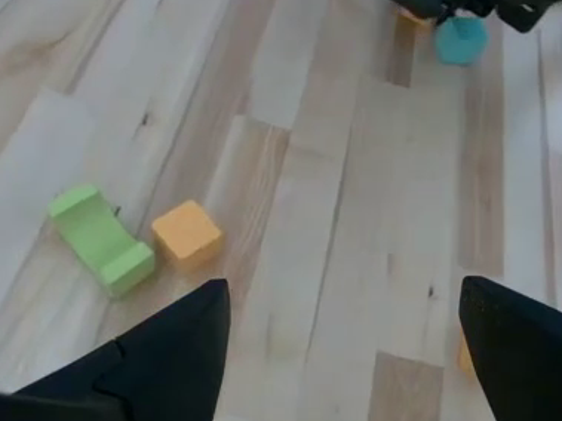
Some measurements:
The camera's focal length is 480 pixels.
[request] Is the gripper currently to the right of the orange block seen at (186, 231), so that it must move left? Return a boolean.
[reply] true
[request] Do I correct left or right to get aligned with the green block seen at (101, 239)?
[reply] left
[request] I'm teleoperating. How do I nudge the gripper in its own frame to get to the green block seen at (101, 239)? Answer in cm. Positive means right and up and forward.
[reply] -12.9, -5.4, 16.5
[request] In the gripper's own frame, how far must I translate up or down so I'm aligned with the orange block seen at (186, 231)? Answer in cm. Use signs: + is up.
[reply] -4.8
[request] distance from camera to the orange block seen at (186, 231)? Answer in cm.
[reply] 27.8
